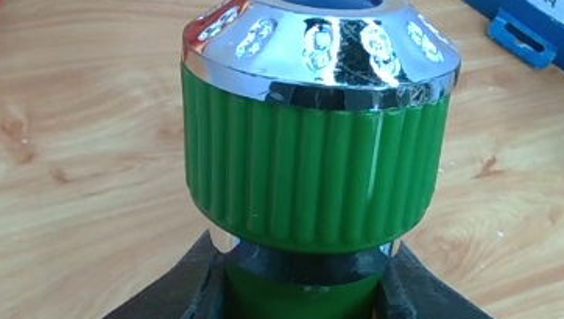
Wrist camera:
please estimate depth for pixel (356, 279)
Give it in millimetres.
97mm.
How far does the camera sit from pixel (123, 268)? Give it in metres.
0.337m.
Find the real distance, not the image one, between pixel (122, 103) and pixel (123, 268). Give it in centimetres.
9.2cm.
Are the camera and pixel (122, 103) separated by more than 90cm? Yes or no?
No.
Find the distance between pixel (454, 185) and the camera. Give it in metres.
0.417m.
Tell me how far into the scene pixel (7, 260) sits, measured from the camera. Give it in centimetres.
32.3cm.
